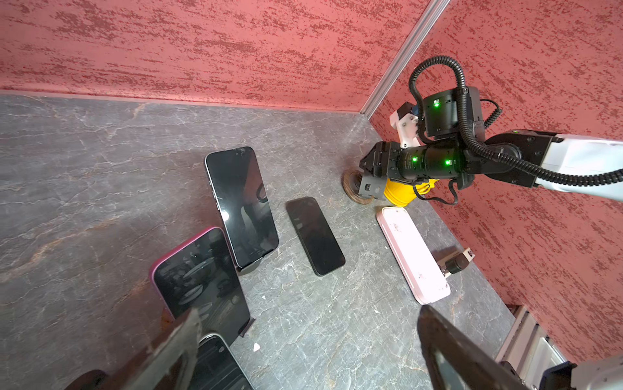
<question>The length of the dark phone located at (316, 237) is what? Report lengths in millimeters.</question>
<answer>146 millimeters.</answer>
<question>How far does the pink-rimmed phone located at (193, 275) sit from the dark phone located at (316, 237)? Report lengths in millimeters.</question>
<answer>248 millimeters.</answer>
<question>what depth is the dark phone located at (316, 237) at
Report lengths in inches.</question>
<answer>16.7 inches.</answer>
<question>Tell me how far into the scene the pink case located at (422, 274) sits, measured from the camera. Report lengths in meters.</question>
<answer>0.454 meters.</answer>
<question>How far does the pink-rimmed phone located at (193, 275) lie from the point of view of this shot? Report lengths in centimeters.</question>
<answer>21.0 centimeters.</answer>
